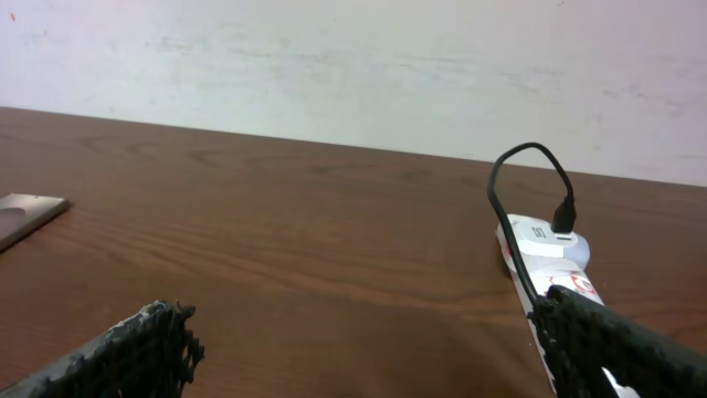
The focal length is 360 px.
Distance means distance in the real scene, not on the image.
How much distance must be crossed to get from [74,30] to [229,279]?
560mm

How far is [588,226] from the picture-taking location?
0.428m

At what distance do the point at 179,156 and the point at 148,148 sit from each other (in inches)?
2.65

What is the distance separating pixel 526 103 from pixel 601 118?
0.114 m

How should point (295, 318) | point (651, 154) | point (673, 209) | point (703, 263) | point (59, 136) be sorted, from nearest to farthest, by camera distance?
point (295, 318)
point (703, 263)
point (673, 209)
point (651, 154)
point (59, 136)

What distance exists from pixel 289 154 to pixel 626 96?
1.662 ft

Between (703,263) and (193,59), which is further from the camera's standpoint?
(193,59)

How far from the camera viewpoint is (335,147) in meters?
0.598

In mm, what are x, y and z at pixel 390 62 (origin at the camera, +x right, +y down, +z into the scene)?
(61, -205, 544)

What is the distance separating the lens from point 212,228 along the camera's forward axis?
39.7 cm

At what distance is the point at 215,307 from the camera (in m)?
0.303

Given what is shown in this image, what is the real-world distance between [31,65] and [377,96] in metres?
0.623

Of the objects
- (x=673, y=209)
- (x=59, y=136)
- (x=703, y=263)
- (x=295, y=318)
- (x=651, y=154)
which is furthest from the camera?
(x=59, y=136)

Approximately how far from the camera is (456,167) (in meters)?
0.552

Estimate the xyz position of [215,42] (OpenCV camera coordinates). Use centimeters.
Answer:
(-21.3, -24.6, 56.6)

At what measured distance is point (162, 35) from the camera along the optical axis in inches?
22.62

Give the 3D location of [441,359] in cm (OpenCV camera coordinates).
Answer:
(6.8, 12.2, 26.8)

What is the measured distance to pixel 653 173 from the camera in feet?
1.846

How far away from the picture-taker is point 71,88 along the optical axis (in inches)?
25.50

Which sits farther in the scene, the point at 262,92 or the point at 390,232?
the point at 262,92

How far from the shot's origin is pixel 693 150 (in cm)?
53.7

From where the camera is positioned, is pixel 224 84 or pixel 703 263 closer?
pixel 703 263

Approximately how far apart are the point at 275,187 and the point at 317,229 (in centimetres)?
10.9
